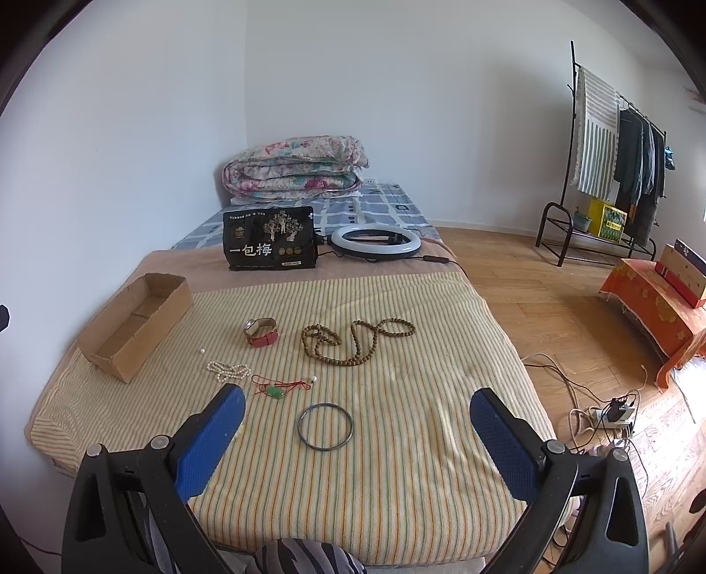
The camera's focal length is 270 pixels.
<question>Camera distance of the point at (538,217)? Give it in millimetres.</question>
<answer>Somewhere near 1795 millimetres.</answer>
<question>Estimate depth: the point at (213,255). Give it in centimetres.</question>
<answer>Depth: 73.3 centimetres.</answer>
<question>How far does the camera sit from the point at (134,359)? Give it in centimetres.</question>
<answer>35.3 centimetres, roughly.</answer>
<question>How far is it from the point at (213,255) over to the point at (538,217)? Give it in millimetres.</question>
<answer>Roughly 2306 millimetres in a straight line.</answer>
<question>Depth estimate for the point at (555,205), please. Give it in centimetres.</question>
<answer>Depth: 138.7 centimetres.</answer>
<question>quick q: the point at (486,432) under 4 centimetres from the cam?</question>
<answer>no</answer>
